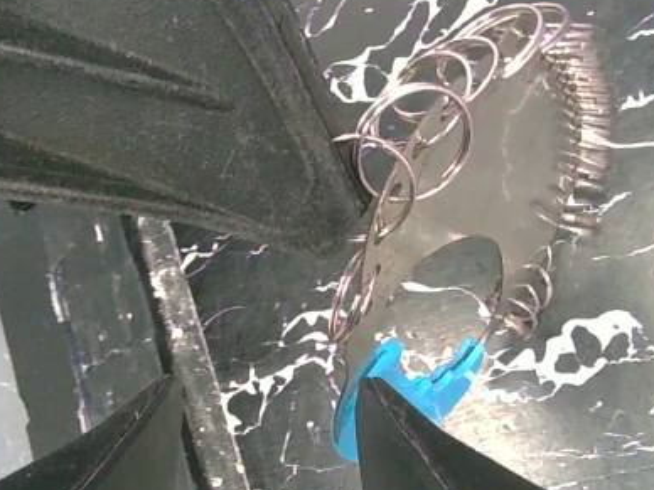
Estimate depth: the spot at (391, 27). About 12.9 inches
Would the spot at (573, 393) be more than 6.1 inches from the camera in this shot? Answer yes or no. Yes
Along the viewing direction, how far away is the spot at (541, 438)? About 11.1 inches
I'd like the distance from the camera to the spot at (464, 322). About 11.8 inches
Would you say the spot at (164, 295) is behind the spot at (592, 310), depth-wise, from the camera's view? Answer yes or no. Yes
